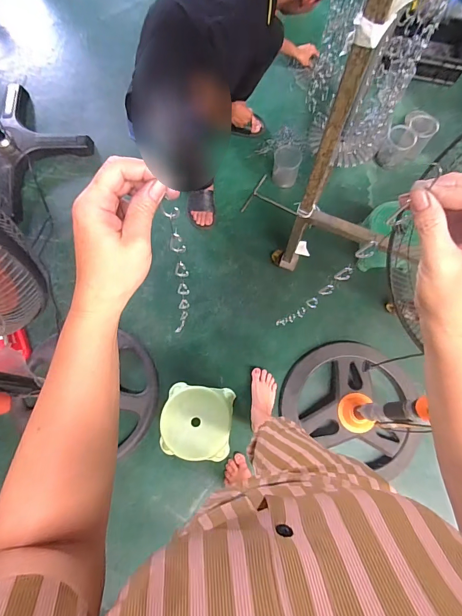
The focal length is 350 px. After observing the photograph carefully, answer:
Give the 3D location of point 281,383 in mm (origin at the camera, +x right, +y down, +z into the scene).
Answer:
(179, 265, 1238)

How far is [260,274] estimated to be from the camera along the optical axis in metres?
1.313

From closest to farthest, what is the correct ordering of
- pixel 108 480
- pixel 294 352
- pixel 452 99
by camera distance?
pixel 108 480, pixel 294 352, pixel 452 99

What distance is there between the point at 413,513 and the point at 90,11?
2326 millimetres

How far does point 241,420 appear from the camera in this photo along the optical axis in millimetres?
1196

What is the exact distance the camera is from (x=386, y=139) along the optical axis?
1359 millimetres

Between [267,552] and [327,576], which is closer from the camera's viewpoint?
[327,576]

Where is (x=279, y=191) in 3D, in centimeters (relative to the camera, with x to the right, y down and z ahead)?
(19.6, -47.7, 143.4)

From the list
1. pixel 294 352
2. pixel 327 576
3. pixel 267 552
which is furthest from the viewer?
pixel 294 352

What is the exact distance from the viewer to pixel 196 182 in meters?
1.308

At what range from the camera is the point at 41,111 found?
4.991 ft

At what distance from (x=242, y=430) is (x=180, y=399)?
25.2cm

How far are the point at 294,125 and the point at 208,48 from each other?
588mm

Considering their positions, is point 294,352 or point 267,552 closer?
point 267,552

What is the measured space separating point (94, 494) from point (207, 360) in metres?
0.984

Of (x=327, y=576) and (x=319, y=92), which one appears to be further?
(x=319, y=92)

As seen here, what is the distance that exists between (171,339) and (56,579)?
106.2 cm

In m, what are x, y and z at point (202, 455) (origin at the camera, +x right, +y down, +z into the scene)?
(-0.087, 0.446, 1.064)

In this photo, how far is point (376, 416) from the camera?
0.962m

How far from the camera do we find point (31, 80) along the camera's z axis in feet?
5.106

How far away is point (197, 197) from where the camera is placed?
1.354 meters

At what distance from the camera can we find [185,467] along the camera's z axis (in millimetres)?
1191
